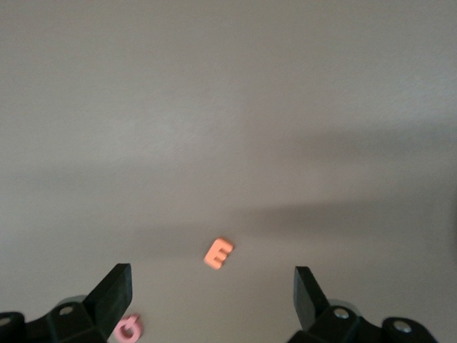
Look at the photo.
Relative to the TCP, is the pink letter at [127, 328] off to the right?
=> No.
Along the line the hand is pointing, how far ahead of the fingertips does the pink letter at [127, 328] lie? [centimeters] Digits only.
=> 16
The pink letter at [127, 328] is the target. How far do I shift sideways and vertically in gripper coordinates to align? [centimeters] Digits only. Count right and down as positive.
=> [-12, 14]
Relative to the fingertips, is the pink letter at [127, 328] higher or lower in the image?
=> Lower.
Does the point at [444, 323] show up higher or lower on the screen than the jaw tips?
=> Lower.
